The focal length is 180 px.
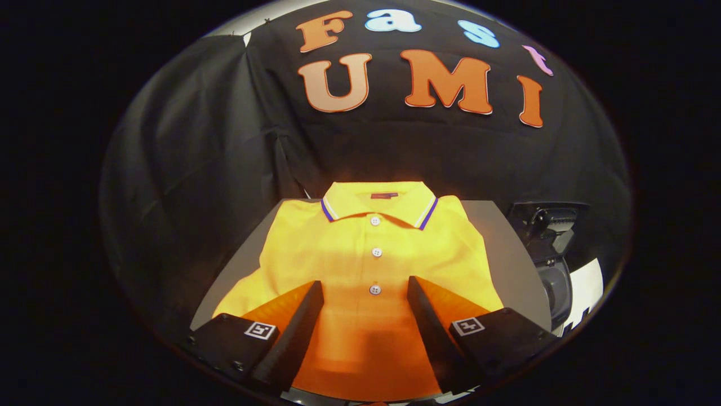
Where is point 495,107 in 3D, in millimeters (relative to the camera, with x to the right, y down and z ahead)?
(576, -498, 521)

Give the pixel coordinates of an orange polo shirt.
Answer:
(360, 254)

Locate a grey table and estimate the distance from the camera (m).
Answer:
(502,248), 0.186 m

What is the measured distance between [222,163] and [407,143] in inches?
30.95

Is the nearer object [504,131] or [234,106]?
[234,106]

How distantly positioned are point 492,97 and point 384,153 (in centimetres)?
62.3

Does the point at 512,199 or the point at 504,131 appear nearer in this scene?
the point at 504,131

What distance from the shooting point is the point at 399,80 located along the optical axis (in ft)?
1.81

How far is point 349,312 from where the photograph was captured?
0.417ft

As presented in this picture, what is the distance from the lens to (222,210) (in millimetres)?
568

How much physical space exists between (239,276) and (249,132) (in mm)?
734

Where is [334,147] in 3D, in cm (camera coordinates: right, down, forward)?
(-14.7, -31.9, 81.7)

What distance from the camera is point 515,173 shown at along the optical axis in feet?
2.23

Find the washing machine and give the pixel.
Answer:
(555, 254)

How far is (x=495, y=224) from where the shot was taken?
0.747 ft

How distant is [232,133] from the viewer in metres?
0.54

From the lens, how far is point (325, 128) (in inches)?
29.77

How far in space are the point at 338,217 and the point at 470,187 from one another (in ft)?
2.67

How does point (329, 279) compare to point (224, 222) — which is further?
point (224, 222)

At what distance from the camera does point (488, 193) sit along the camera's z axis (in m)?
0.79
